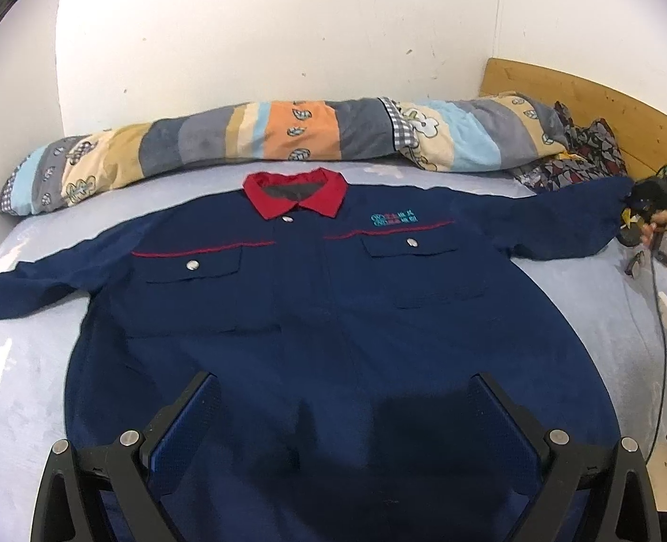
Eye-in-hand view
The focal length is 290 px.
Depth to point column 332, row 469, please. (Unit: millimetres) Answer in JSON.
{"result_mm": 156}
Depth to point column 265, row 484, please. (Unit: millimetres) Answer in JSON.
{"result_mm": 146}
Depth to point column 482, row 285, please. (Unit: millimetres) Answer in JSON.
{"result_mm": 293}
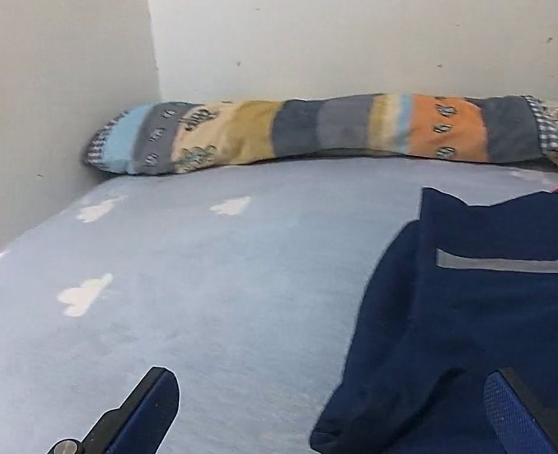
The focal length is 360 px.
Depth to point column 136, row 57, please. (Unit: millimetres) Answer in JSON.
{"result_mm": 1251}
Depth to point column 364, row 301, please. (Unit: millimetres) Answer in JSON.
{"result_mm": 314}
Depth to point column 531, row 300, please. (Unit: millimetres) Answer in JSON.
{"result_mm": 234}
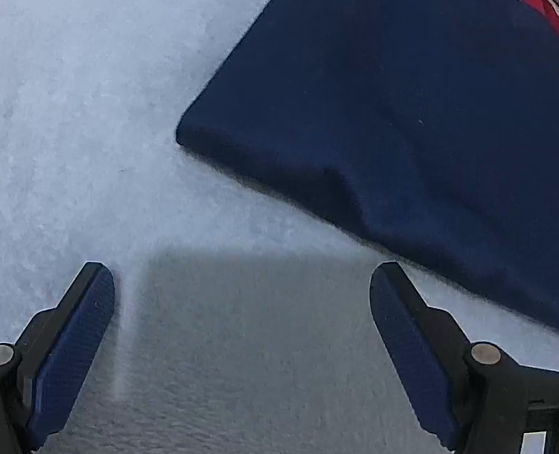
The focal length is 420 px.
Depth to point column 119, row 121, please. (Unit: millimetres) Answer in JSON.
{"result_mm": 143}
Depth to point column 365, row 322, please. (Unit: millimetres) Answer in JSON.
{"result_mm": 147}
Depth to point column 22, row 284, please. (Unit: millimetres) Answer in JSON.
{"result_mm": 110}
